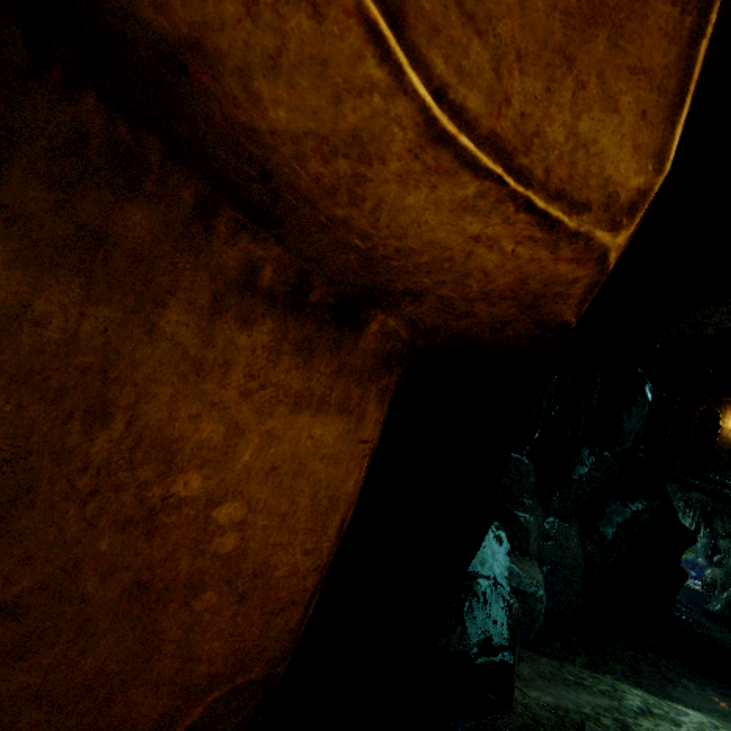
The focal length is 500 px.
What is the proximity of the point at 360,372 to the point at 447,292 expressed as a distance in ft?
1.74

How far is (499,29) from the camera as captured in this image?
1.43 metres

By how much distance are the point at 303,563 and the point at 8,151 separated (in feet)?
6.29

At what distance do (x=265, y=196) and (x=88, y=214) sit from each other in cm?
63

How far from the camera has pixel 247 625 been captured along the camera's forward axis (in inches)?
84.2

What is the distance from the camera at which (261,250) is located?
2.01 metres

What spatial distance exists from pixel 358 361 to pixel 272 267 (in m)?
0.56

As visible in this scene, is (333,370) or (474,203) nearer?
(474,203)

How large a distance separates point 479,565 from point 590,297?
225 inches

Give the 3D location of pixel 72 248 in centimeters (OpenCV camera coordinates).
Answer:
(-104, -42, 177)

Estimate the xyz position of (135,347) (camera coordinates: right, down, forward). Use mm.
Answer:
(-851, -70, 1866)

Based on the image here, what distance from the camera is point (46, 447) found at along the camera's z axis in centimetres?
180

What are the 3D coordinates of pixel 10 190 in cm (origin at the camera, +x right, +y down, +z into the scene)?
(-120, -59, 167)

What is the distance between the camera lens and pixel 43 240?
1727 mm

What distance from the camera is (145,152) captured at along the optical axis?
1797mm

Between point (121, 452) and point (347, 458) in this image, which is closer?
point (121, 452)

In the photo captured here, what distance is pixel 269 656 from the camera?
7.23ft

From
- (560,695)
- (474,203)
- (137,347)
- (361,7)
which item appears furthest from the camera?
(560,695)

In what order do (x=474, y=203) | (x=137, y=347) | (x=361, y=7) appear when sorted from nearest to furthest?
(x=361, y=7) → (x=474, y=203) → (x=137, y=347)

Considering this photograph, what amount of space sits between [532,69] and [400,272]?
0.82 m

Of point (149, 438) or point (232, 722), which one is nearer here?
point (149, 438)

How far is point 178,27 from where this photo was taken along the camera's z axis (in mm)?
1307

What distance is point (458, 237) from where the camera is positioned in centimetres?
176
